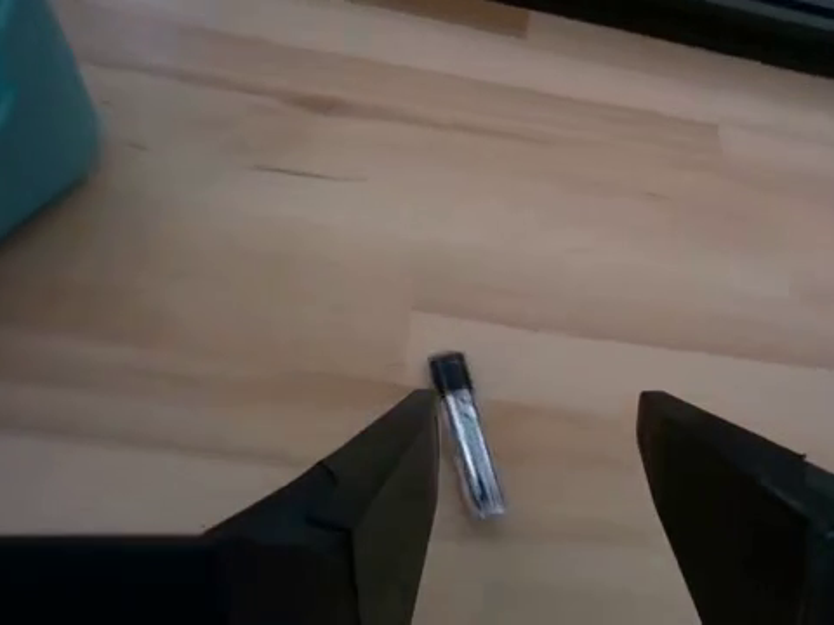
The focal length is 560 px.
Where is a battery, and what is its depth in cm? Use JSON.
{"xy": [464, 433], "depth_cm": 14.9}
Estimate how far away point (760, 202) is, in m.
0.20
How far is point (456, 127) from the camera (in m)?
0.19
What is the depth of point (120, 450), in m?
0.14
